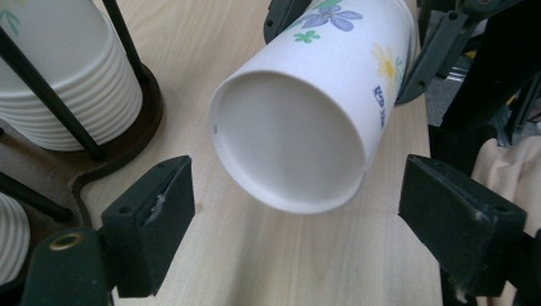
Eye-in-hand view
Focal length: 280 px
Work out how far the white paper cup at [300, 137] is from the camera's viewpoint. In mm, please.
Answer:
about 84 mm
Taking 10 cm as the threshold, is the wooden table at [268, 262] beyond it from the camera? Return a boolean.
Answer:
true
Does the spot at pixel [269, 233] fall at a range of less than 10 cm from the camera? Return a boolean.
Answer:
false
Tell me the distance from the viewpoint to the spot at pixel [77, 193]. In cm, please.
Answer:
about 16.0 cm
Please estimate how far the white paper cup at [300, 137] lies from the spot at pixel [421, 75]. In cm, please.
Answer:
about 6.3 cm
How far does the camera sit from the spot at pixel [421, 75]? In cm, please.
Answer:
about 11.0 cm
